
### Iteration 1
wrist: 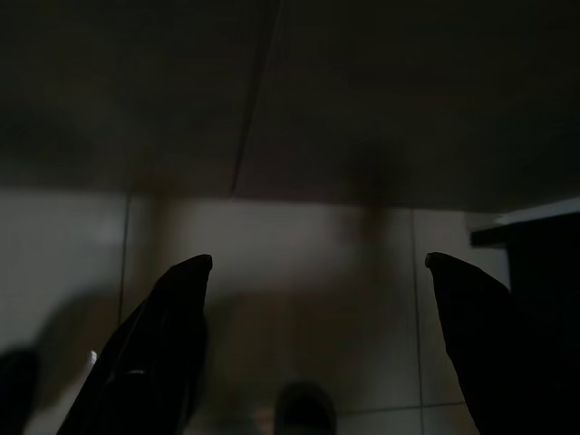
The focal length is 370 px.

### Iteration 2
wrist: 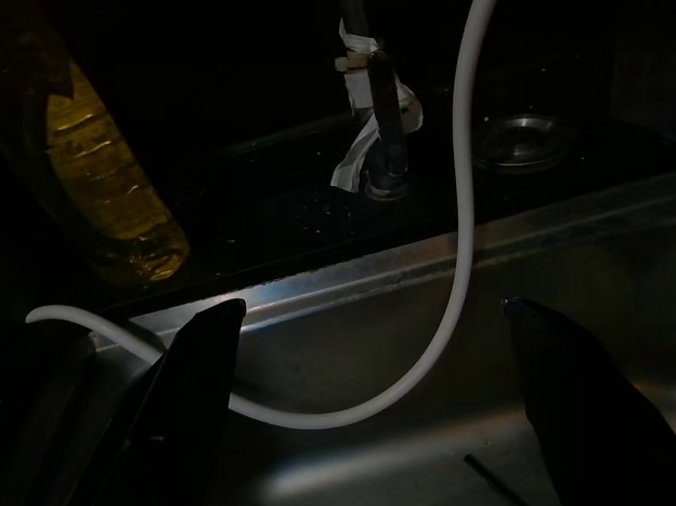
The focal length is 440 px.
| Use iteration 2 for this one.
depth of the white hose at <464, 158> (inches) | 10.6 |
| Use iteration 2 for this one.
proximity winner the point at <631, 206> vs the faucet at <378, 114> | faucet at <378, 114> |
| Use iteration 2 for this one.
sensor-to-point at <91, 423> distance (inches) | 11.9 |
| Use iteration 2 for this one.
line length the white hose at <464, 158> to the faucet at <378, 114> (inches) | 2.4 |
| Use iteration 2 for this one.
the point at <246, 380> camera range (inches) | 13.6 |
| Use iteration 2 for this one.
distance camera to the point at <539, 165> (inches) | 12.5 |
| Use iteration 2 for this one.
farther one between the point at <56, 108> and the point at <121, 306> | point at <121, 306> |
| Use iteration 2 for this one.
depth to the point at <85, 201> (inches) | 12.7 |
